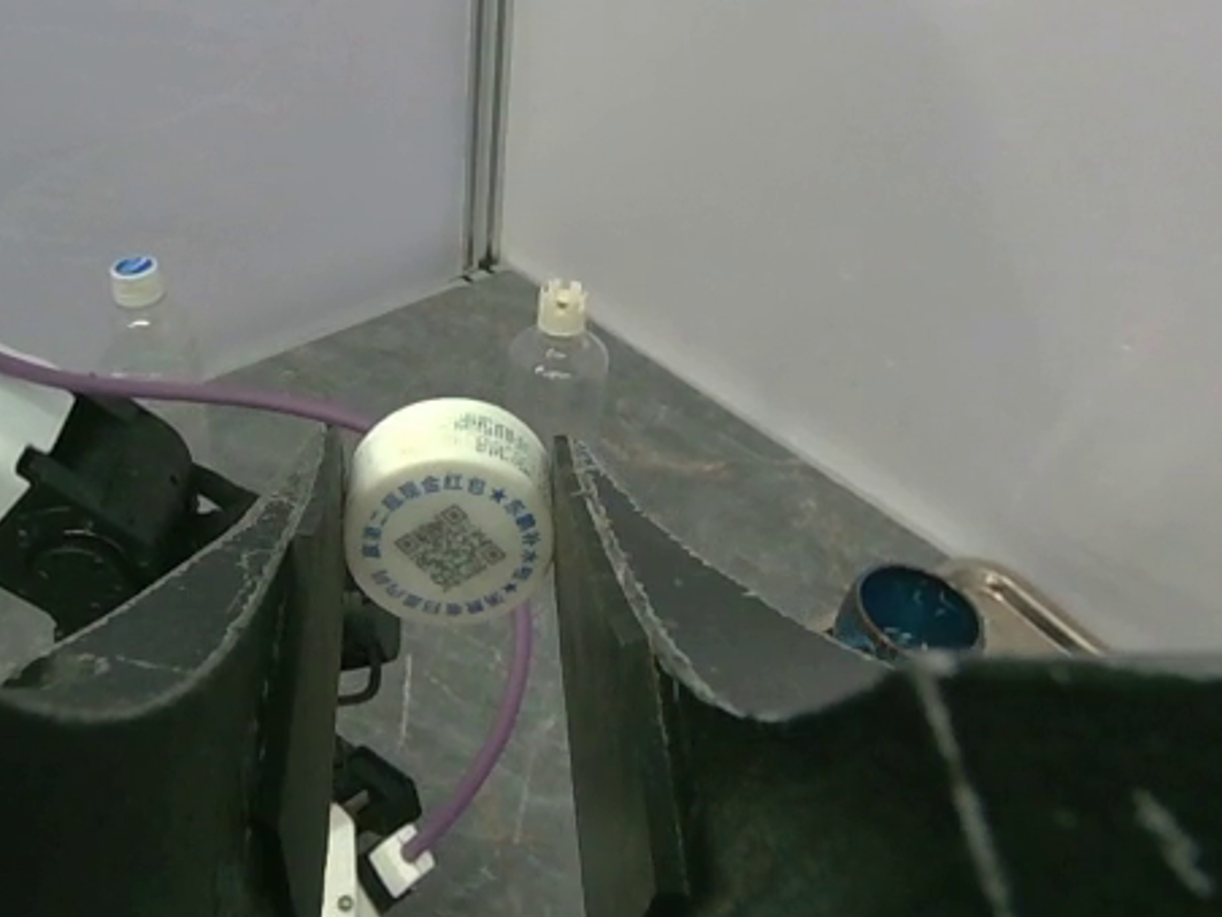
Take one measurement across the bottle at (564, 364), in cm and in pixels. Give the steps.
Actual size ≈ 6.9 cm
Edge pixels: (508, 358), (607, 369)
Size in the image = √((607 - 508)² + (369 - 358)²) = 100 px
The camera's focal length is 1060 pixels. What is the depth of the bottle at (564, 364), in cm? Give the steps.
Distance from the camera = focal length · actual size / size in the image = 1060 · 6.9 / 100 = 73.1 cm
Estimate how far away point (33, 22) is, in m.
0.775
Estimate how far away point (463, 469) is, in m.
0.133
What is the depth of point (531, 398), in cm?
74.6
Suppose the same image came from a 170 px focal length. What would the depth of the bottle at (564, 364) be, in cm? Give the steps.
Distance from the camera = focal length · actual size / size in the image = 170 · 6.9 / 100 = 11.7 cm
